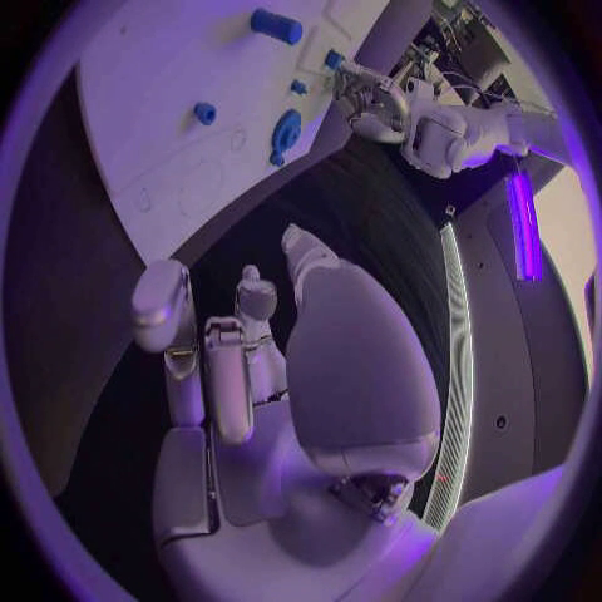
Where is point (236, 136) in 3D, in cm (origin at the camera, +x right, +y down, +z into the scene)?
(-6.8, -15.2, 15.2)

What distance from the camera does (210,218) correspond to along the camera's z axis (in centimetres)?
21.8

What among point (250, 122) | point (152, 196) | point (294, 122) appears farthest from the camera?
point (294, 122)

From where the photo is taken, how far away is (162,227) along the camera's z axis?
0.462 ft

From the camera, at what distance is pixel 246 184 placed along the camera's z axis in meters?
0.246

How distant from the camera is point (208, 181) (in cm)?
16.5

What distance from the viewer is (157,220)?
0.129 meters

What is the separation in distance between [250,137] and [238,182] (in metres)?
0.061

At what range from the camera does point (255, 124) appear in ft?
0.533

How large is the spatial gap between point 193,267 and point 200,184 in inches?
5.48

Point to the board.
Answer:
[163, 113]

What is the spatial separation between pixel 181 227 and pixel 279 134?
0.562 feet

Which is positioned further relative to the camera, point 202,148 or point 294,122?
point 294,122

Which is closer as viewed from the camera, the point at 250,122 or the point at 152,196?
the point at 152,196

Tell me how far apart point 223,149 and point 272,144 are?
9.9 centimetres

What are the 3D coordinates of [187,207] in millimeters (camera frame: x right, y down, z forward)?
(-125, -86, 161)

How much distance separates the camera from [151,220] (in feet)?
0.396

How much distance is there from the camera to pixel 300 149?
0.320 meters
